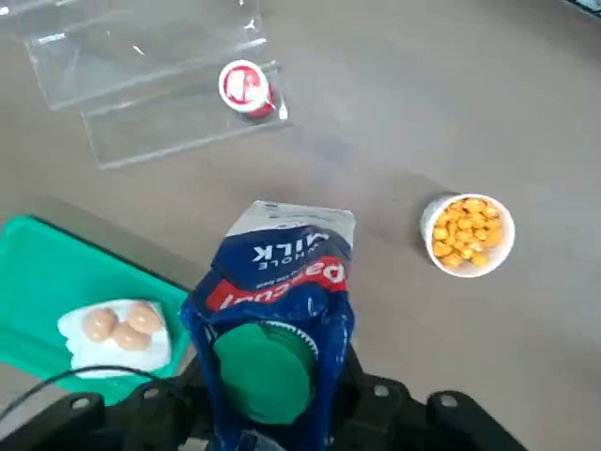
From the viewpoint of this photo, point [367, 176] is 54.3 cm away.
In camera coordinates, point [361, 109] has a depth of 52.1 cm.
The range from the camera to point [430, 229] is 48.4 cm.
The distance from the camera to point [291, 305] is 10.0 cm.
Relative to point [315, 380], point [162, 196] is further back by 46.1 cm.
